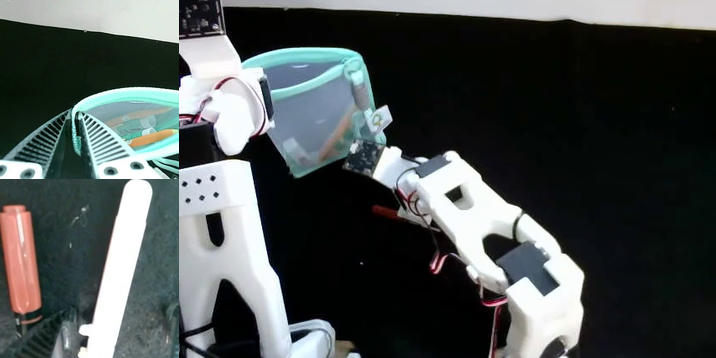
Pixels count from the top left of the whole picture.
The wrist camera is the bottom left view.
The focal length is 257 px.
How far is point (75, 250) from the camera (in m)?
0.116
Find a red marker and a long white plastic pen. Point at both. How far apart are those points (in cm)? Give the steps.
Red marker: pixel (20, 265), depth ≈ 10.6 cm
Long white plastic pen: pixel (119, 251), depth ≈ 10.9 cm
Difference across the image ≈ 4.1 cm
Depth difference = 10.9 − 10.6 = 0.3 cm
Straight-line distance = √(difference across the image² + depth difference²) = √(4.1² + 0.3²) = 4.1 cm
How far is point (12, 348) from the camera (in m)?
0.096
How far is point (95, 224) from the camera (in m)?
0.114
